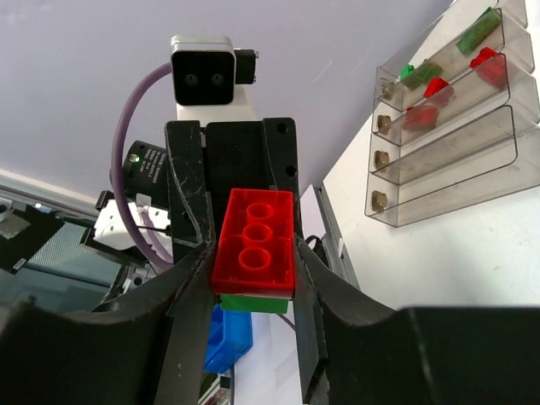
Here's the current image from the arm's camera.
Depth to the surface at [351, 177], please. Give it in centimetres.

72.9 cm or so.

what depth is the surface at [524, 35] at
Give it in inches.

Close to 17.7 in.

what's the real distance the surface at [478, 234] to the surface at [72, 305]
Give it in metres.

~4.843 m

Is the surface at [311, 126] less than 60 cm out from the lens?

no

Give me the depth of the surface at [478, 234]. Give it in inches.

Roughly 16.3 in from the viewpoint.

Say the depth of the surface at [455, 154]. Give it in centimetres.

Roughly 47.2 cm from the viewpoint.

